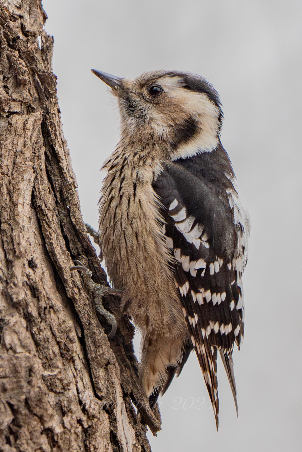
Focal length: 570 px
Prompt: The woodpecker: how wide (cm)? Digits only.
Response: 5.0

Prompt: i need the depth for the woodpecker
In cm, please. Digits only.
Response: 18.5

